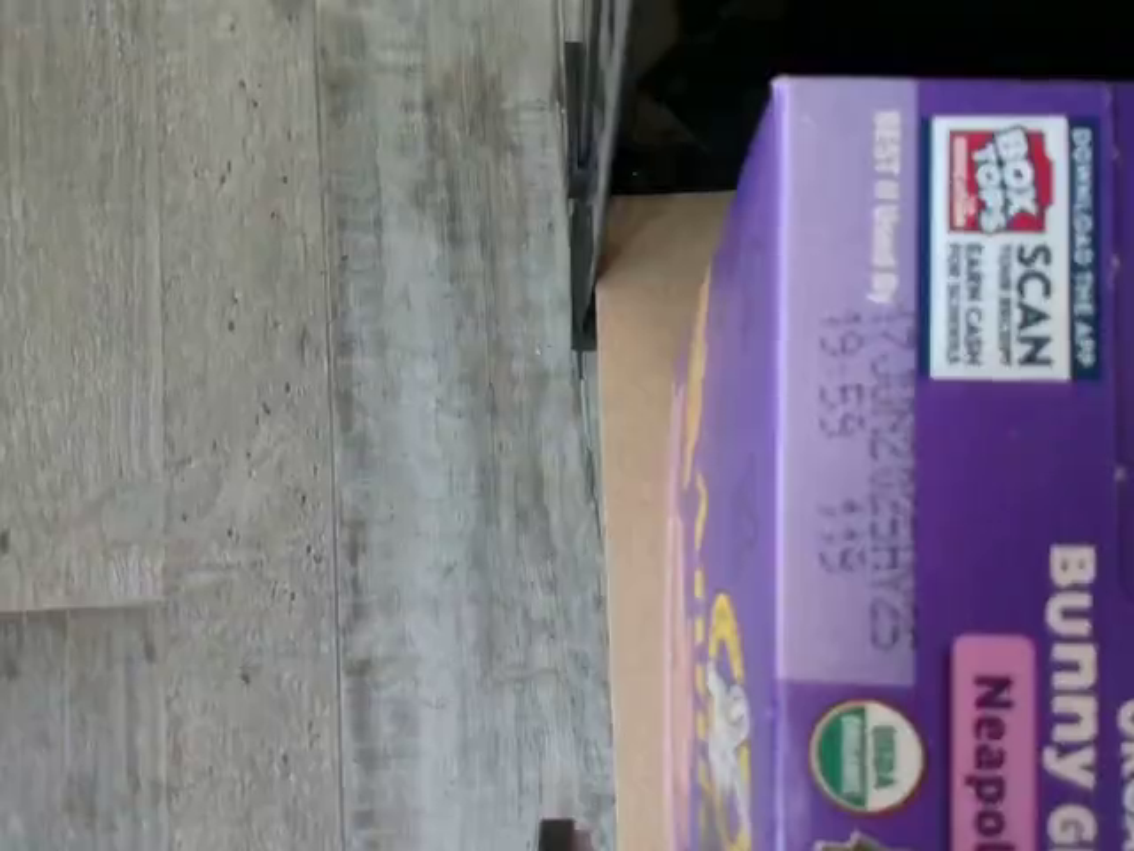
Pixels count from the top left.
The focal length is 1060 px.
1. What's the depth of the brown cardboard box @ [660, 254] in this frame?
30.3 centimetres
